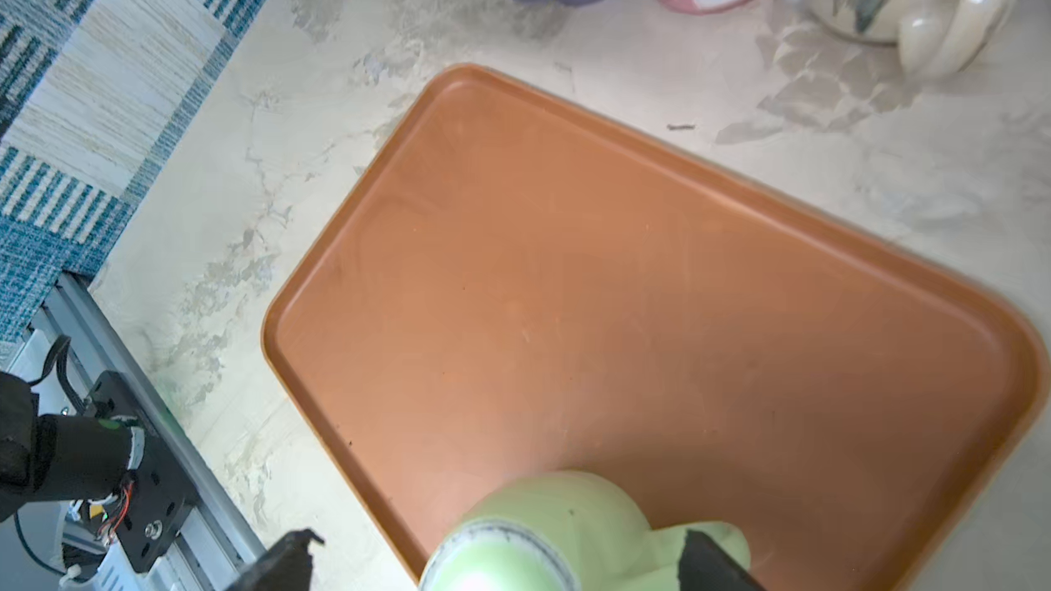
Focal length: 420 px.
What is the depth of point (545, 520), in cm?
13.4
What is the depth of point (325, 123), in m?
0.40
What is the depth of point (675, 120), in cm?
26.1
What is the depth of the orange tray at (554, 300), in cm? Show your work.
True size ~ 39.4 cm
Edge pixels: (305, 257), (943, 536)
Size in pixels = sqrt((943 - 305)**2 + (536 - 257)**2) = 696 px
Depth = focal length * true size / size in pixels = 420 * 39.4 / 696 = 23.8 cm
